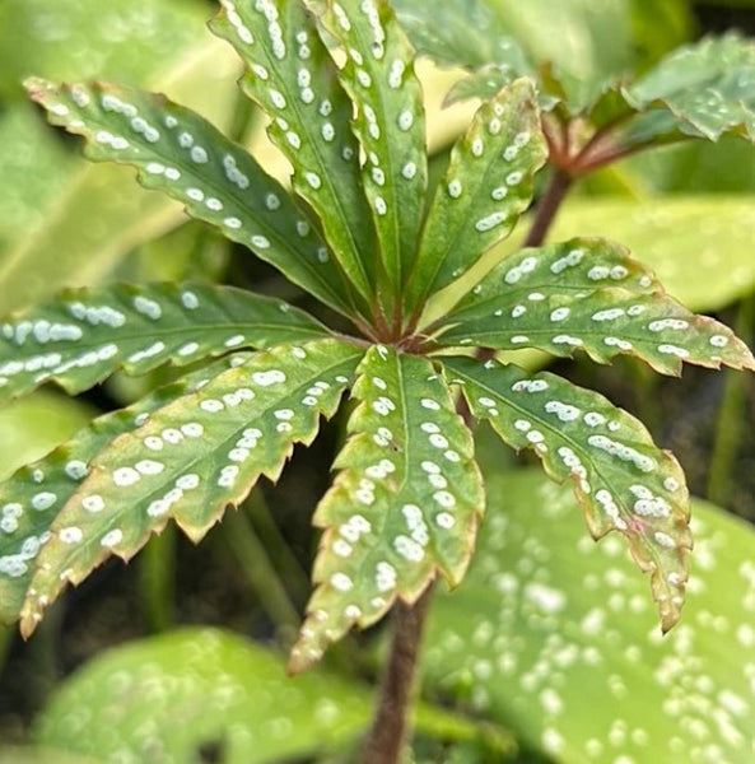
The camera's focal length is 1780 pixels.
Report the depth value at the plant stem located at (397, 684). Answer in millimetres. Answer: Its depth is about 439 mm.
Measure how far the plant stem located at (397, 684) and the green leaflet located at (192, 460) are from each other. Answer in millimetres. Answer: roughly 118 mm
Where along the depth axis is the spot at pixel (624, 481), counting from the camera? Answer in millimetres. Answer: The depth is 350 mm.
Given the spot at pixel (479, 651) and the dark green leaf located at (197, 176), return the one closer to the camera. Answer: The dark green leaf located at (197, 176), by the look of it.
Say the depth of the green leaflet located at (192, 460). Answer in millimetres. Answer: The camera is 346 mm from the green leaflet located at (192, 460).
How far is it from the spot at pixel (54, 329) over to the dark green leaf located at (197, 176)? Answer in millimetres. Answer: Straight line: 47 mm.
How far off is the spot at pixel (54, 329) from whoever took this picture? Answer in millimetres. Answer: Roughly 395 mm from the viewpoint.
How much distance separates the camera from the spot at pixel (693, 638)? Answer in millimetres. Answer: Looks like 505 mm.
